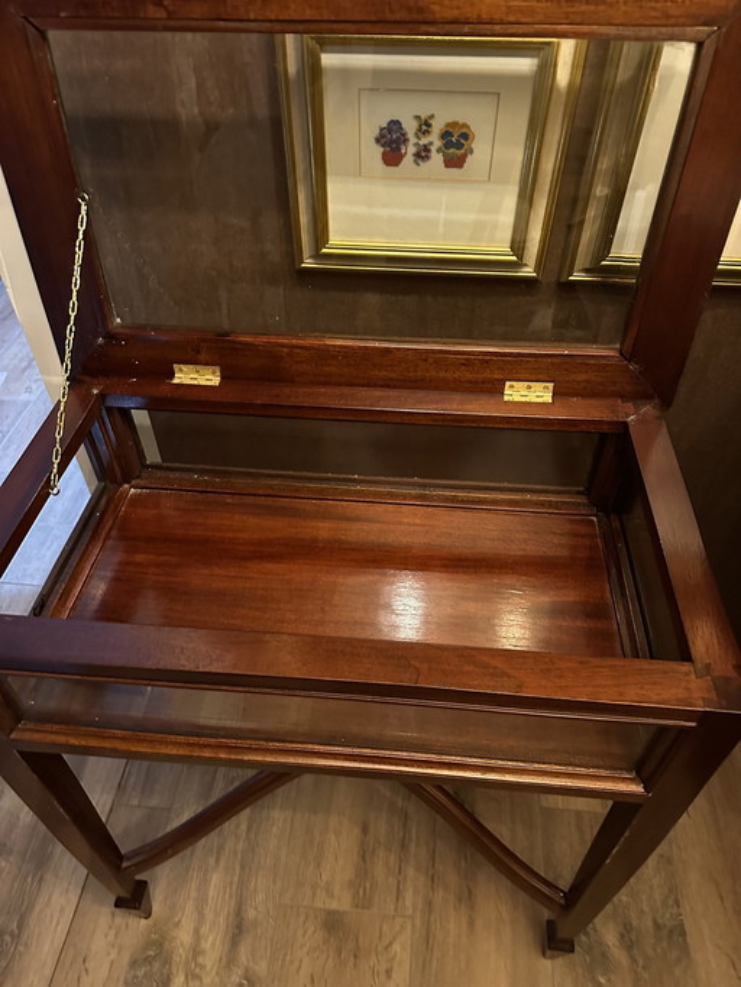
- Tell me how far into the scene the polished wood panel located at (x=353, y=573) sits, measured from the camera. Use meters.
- Around 1.022 m.
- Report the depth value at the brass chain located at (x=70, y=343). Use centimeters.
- Around 98.4 cm.
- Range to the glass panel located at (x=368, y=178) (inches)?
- Around 36.4 in.
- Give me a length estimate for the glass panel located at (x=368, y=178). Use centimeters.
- Around 51.3 cm.
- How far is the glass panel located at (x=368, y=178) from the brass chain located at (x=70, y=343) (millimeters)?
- Around 318 mm.
